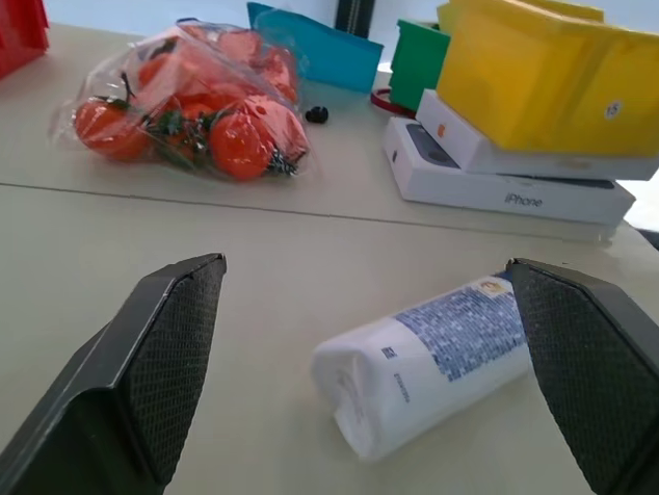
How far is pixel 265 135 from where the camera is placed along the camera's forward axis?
291mm

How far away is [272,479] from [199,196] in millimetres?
177

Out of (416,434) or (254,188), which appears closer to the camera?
(416,434)

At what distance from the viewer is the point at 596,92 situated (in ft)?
0.91

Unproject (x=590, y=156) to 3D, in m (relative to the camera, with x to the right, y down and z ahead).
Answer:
(0.207, -0.072, 0.325)

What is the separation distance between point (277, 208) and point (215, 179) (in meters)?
0.05

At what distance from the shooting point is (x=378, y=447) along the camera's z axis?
5.56 inches

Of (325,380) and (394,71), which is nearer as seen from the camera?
(325,380)

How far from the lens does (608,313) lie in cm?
6.7

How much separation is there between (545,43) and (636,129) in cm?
13.3

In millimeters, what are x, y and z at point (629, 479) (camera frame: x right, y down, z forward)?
(45, 35, 62)

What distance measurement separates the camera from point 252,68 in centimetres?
35.8

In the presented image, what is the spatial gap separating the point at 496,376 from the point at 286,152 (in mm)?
213

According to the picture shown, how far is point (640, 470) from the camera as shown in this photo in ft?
0.20

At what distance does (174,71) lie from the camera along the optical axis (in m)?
0.29

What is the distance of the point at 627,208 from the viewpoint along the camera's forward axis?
1.135 feet

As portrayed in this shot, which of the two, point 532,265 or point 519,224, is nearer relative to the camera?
point 532,265

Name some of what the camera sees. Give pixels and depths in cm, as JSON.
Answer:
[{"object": "white tube", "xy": [427, 357], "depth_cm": 15.0}]
